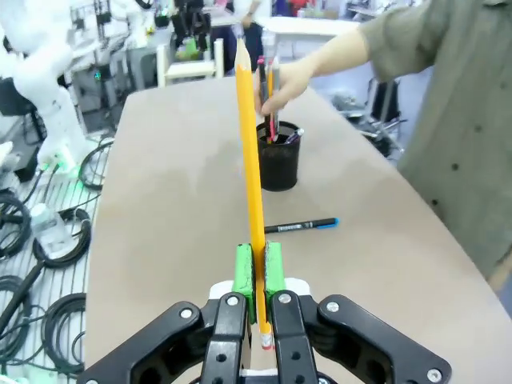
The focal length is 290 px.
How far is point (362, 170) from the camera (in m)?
0.555
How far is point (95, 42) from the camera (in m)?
2.095
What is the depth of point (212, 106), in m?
0.777
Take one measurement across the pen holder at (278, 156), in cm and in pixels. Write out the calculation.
Actual size ≈ 10.0 cm
Edge pixels: (278, 135), (283, 190)
Apparent size = √((283 − 278)² + (190 − 135)²) = 55 px
